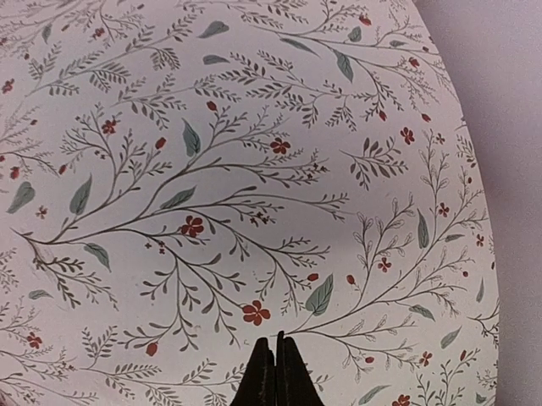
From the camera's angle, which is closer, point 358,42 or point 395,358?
point 395,358

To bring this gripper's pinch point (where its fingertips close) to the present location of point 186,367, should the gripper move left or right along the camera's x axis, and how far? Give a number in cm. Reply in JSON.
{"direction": "left", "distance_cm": 6.2}

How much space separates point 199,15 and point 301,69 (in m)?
0.117

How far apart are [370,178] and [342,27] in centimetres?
17.5

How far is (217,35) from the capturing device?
23.6 cm

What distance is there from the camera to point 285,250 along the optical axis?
0.680 feet

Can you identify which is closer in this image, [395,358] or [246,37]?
[395,358]

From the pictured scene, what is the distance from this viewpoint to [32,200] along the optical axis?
17.5cm

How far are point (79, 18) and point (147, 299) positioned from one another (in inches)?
11.34

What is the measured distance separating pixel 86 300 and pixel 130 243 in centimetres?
5.6

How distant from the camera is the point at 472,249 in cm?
24.3

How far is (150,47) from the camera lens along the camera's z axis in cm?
22.1

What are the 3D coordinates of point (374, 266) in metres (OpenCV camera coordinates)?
(0.082, 0.053, 0.218)

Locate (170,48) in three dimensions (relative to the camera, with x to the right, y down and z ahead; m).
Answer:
(-0.092, -0.138, 0.224)

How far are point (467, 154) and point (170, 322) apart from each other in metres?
0.330

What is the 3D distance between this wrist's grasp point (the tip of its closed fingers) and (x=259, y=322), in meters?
0.105

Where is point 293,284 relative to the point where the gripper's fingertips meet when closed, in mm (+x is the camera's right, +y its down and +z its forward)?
(14, 8, 110)

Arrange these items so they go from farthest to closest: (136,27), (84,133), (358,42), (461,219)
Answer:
1. (358,42)
2. (461,219)
3. (136,27)
4. (84,133)

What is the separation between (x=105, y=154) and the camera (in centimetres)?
19.5

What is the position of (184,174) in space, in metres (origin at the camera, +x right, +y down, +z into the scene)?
(-0.064, -0.020, 0.204)

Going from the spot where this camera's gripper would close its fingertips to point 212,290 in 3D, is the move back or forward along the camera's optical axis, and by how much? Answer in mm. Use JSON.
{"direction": "forward", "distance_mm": 98}

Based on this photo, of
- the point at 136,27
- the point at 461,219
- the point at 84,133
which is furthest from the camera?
the point at 461,219

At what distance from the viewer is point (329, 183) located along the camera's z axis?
22.5 centimetres

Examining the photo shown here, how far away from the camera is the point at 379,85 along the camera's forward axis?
0.260 metres

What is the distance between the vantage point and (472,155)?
0.883 feet

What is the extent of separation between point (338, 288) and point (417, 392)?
0.138m

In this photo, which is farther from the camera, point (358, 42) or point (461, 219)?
point (358, 42)
